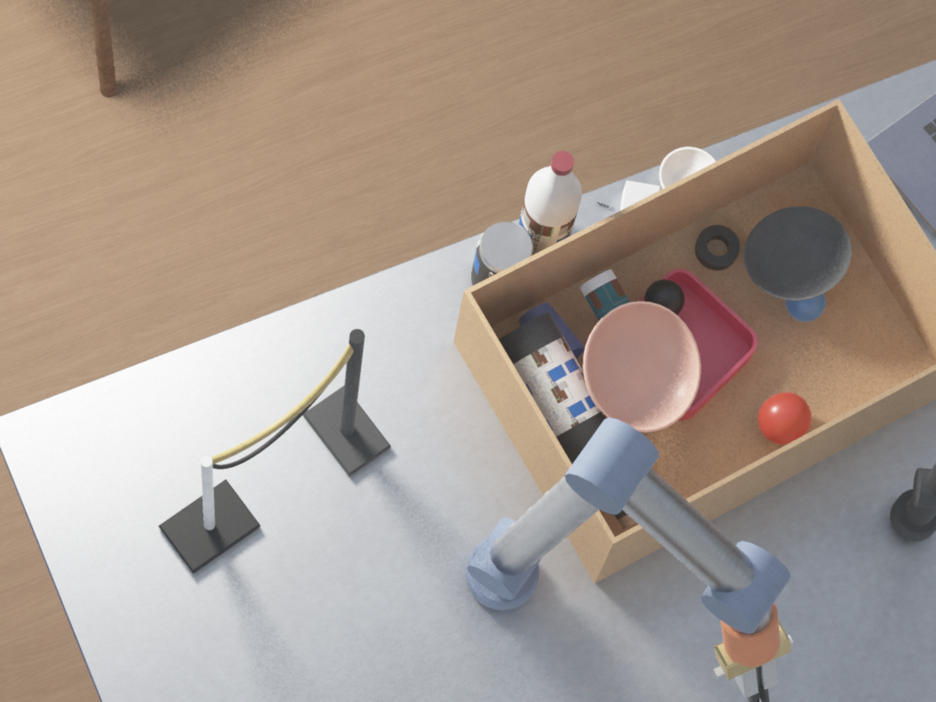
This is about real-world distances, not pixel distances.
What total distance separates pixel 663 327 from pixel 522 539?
0.474 m

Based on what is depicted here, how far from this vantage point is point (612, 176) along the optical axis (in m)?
5.040

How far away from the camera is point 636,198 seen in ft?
14.050

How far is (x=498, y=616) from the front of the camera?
4127 millimetres

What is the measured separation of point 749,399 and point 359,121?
1.084 metres

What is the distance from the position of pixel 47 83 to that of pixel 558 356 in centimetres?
132.4

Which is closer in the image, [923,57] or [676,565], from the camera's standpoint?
[676,565]

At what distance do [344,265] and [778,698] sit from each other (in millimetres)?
1219

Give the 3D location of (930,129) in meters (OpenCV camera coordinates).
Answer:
(0.676, -0.325, 4.386)

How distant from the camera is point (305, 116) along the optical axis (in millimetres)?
5035

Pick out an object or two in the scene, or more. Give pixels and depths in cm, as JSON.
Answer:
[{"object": "bottle", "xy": [551, 203], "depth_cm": 409.6}, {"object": "ball", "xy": [666, 295], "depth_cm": 419.3}]

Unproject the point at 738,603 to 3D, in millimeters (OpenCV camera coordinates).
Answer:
(322, 301, 3569)

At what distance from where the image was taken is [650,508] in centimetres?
346.2

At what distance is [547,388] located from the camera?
408.8cm

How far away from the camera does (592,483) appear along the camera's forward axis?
11.163 ft

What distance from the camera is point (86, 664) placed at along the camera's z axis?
406.7 cm

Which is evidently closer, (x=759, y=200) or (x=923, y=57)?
(x=759, y=200)

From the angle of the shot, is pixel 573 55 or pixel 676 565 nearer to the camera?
pixel 676 565
